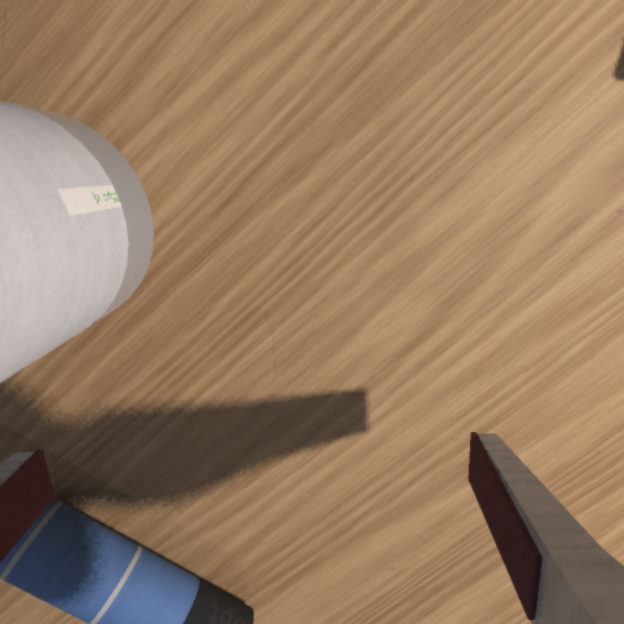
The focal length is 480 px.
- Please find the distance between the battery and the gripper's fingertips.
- About 6.2 centimetres
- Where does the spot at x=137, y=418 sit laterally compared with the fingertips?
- Left: 3.8 centimetres
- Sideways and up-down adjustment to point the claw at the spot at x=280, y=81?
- Right: 0.4 centimetres; up: 7.8 centimetres
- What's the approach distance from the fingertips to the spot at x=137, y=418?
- About 3.0 centimetres
